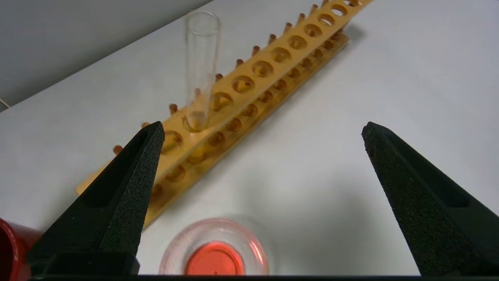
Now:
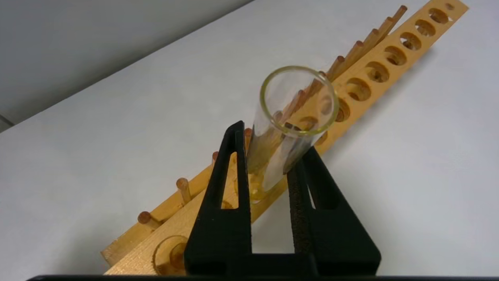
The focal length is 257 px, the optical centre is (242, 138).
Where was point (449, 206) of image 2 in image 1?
hidden
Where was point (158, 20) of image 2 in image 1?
[129, 18]
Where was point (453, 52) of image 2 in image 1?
[381, 34]
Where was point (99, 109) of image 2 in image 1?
[82, 91]
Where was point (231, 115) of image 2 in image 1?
hidden
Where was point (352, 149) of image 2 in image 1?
[293, 112]
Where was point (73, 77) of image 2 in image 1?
[59, 66]
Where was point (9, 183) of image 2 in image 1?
[10, 150]
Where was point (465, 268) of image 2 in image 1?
hidden
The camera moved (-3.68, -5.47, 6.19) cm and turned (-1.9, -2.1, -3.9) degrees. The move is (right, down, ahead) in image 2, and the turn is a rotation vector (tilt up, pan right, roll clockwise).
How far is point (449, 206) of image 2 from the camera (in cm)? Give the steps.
Same point in image 1: hidden, so can't triangulate
Depth by eye ≈ 26.7 cm
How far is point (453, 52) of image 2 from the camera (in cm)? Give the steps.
Same point in image 1: (381, 34)
Lens distortion: small
With the camera's turn undone = (381, 34) rotated by (1.9, 2.1, 3.9) degrees = (403, 32)
Disparity in x = 403 - 453 = -50 px
Pixels from centre = 403 - 242 = 161 px
Depth = (focal length × move right - pixels from centre × move ahead) / disparity = (257 × (-3.68) - 161 × 6.19) / (-50) = (-945.76 - 996.59) / (-50) = -1942.35 / (-50) = 38.8 cm
